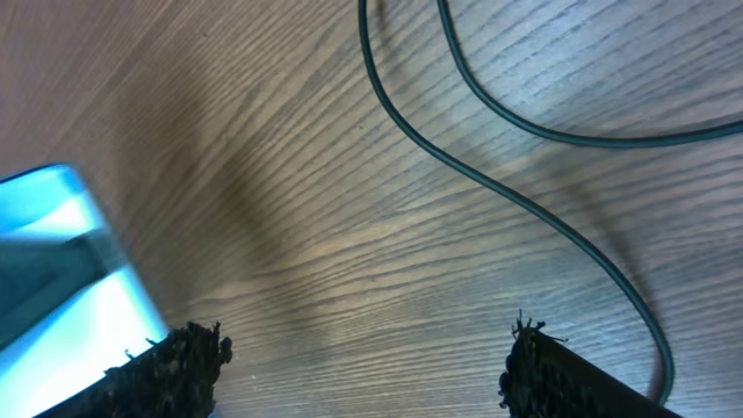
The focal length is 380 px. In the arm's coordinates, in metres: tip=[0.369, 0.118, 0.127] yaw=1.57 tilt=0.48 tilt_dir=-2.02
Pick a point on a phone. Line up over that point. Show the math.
Phone: pixel (81, 319)
Going straight down, the gripper lands at: (472, 220)
Error right in the image ≈ -0.149 m
Error up in the image ≈ -0.035 m
Image right, in the arm's axes = (cos(yaw), sin(yaw)) = (cos(1.57), sin(1.57)) = (0.001, 1.000)
Image up, in the arm's axes = (-sin(yaw), cos(yaw)) = (-1.000, 0.001)
Move = error right × image right + error up × image up = -0.149 × (0.001, 1.000) + (-0.035) × (-1.000, 0.001) = (0.035, -0.149) m
Goal = tip + move = (0.369, 0.118) + (0.035, -0.149) = (0.404, -0.031) m
Distance to move = √(0.035² + (-0.149)²) = 0.153 m
Lined up to begin with (within 0.02 m)? 0.153 ≥ 0.02, so no
